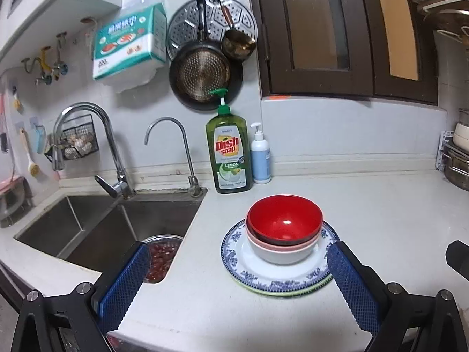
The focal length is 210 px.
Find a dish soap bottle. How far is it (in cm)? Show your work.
Position in the image: (226, 129)
Endpoints: (220, 88), (235, 192)
Size in the image = √((235 − 220)² + (192 − 88)²) = 105 px
Real size ≈ 28.0 cm
Distance from the camera = focal length × real size / size in the image = 210 × 28.0 / 105 = 56.0 cm
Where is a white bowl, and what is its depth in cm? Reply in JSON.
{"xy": [275, 257], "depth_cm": 29.9}
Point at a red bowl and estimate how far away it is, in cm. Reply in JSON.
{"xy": [279, 219], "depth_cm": 36.0}
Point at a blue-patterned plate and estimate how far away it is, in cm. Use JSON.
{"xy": [261, 276], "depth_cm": 30.2}
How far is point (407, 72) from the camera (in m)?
0.52
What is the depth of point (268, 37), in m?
0.55
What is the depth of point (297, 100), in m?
0.57
